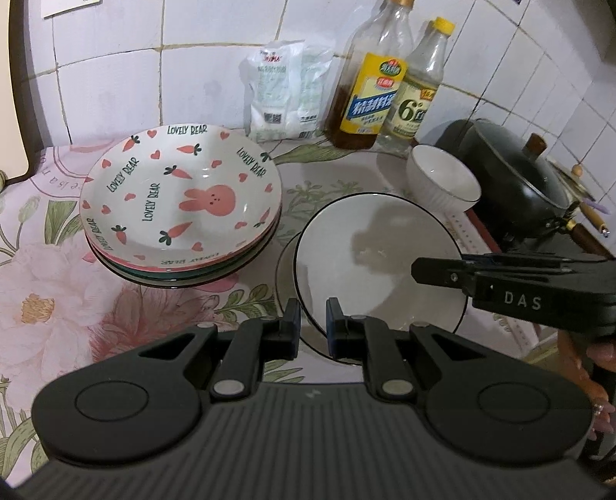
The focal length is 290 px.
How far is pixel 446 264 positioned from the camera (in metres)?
0.159

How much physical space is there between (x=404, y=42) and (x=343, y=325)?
1.260 feet

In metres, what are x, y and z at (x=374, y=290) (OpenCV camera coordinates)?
(0.046, 0.039, 0.199)

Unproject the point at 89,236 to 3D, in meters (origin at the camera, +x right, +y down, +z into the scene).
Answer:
(-0.177, 0.000, 0.181)

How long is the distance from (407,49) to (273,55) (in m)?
0.186

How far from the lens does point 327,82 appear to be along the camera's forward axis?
0.387 metres

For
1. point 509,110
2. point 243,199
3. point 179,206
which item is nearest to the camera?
point 179,206

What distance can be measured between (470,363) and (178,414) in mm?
73

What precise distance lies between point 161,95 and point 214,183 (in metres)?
0.172

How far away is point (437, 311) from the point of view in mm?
180

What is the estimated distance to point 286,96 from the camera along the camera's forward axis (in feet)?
1.131

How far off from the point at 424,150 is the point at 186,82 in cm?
35.6

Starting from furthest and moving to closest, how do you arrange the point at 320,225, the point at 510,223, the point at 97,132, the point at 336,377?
the point at 510,223, the point at 97,132, the point at 336,377, the point at 320,225

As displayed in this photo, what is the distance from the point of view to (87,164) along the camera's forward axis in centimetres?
28.5

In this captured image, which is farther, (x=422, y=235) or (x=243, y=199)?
(x=243, y=199)

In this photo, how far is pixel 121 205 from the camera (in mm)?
239

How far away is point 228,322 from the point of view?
0.227 meters

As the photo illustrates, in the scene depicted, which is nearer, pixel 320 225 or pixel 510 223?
pixel 320 225

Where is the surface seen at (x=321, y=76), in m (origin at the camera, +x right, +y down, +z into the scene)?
(0.016, -0.221, 0.354)

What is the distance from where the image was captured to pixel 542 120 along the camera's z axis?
0.616m

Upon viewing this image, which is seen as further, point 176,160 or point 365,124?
point 365,124

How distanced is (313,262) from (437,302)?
9.2cm

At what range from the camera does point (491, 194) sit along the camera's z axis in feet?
1.338
